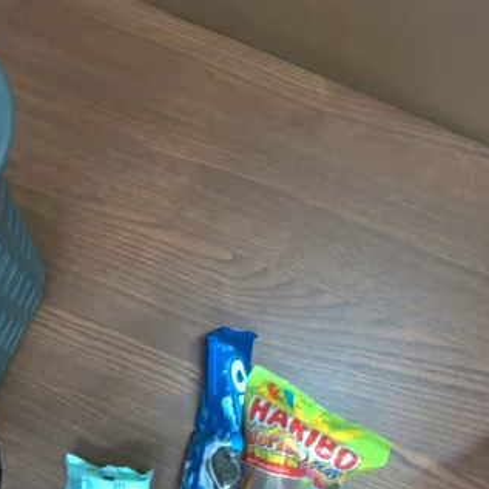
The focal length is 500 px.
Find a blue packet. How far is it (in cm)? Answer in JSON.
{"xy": [212, 472], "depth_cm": 44.1}
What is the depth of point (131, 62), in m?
0.58
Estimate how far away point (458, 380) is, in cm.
52.5
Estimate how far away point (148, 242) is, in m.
0.52
